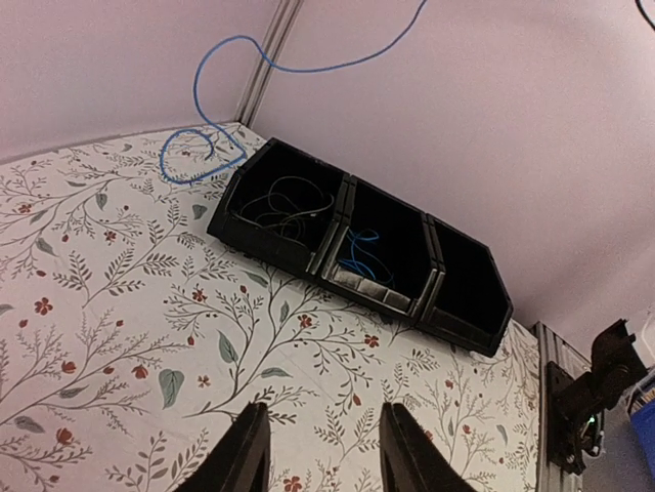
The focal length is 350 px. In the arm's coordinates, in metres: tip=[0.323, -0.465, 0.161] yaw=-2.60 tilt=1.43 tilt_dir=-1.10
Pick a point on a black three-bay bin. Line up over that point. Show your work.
Black three-bay bin: pixel (461, 330)
Going straight down, the gripper lands: below the picture
Offset right in the picture ≈ 0.226 m
Offset up in the picture ≈ 0.200 m
Picture right, in the arm's axes = (cos(yaw), sin(yaw)) = (cos(-2.60), sin(-2.60)) = (-0.857, -0.516)
Picture up, in the arm's axes = (-sin(yaw), cos(yaw)) = (0.516, -0.857)
Move = offset right × picture right + offset up × picture up = 0.226 × (-0.857, -0.516) + 0.200 × (0.516, -0.857) = (-0.090, -0.288) m
New position = tip + move = (0.323, -0.465) + (-0.090, -0.288) = (0.233, -0.753) m
Distance to move = √((-0.090)² + (-0.288)²) = 0.302 m
Already lined up (within 0.02 m)? 0.302 ≥ 0.02, so no
